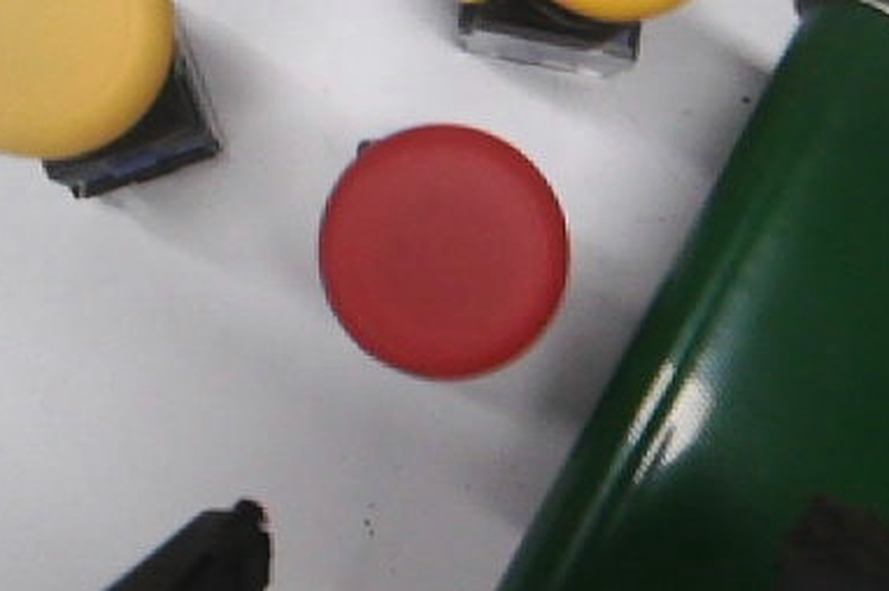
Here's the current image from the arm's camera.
* **the red button at pixel 443,226 / the yellow button at pixel 33,22 distance (inches):** 2.5
* **the red button at pixel 443,226 breadth (inches):** 1.5
